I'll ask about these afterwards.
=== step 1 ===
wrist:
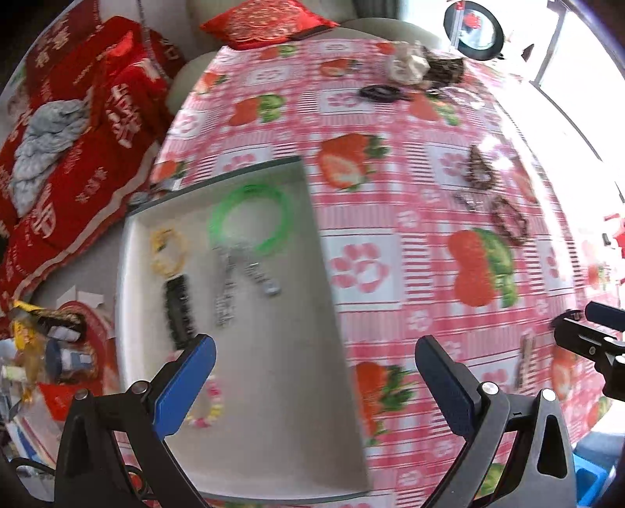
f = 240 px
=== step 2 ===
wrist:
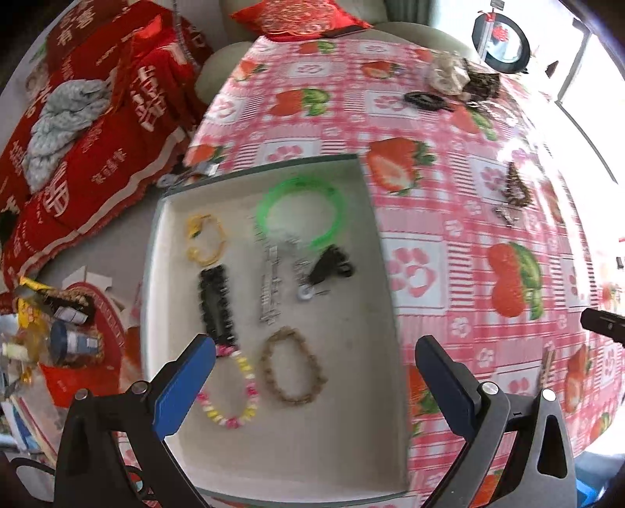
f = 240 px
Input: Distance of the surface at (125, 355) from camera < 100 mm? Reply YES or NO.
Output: NO
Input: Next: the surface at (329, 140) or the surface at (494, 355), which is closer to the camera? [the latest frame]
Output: Measured from the camera, the closer of the surface at (329, 140) and the surface at (494, 355) is the surface at (494, 355).
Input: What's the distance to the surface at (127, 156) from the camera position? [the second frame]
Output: Measured from the camera, the surface at (127, 156) is 677 mm away.
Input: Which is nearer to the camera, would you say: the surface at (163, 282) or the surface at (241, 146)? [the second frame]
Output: Checking the surface at (163, 282) against the surface at (241, 146), the one with less depth is the surface at (163, 282).
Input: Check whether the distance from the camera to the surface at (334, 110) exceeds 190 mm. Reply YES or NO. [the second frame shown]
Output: YES
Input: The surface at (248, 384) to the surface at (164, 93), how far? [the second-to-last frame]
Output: The distance separating the surface at (248, 384) and the surface at (164, 93) is roughly 923 mm.
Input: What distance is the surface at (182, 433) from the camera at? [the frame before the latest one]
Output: The surface at (182, 433) sits 166 mm from the camera.
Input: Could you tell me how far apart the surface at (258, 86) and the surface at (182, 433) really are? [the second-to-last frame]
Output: The estimated distance from the surface at (182, 433) to the surface at (258, 86) is 491 mm.
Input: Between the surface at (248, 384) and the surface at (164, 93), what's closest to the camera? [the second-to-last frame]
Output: Of the surface at (248, 384) and the surface at (164, 93), the one in front from the camera's view is the surface at (248, 384).
